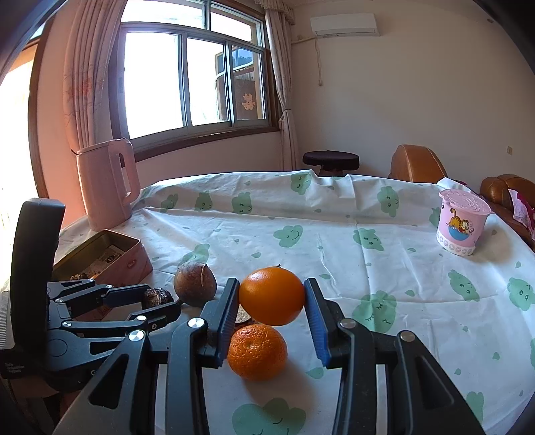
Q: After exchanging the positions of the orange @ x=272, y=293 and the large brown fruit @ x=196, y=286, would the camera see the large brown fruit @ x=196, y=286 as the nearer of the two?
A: yes
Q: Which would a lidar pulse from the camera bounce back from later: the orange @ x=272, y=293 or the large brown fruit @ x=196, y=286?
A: the large brown fruit
